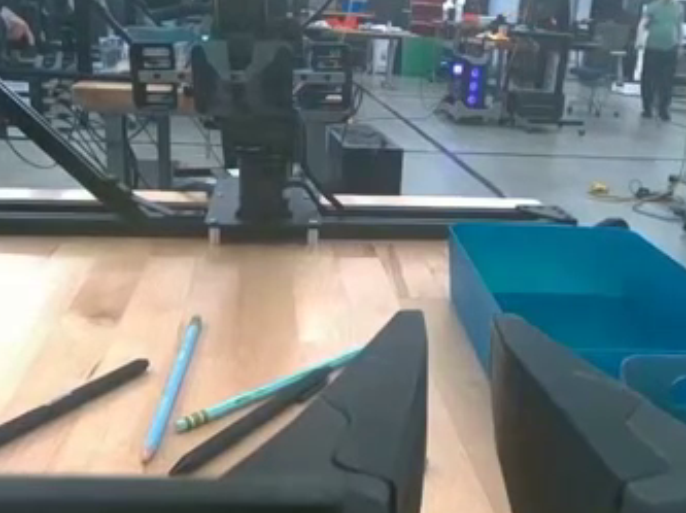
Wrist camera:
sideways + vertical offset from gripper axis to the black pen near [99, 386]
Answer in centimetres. 20.3 to the left, then 18.4 down
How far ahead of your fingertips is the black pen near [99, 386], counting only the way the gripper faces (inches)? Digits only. 11.0
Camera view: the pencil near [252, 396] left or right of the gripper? left
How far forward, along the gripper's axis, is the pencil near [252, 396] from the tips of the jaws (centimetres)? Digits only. 28.3
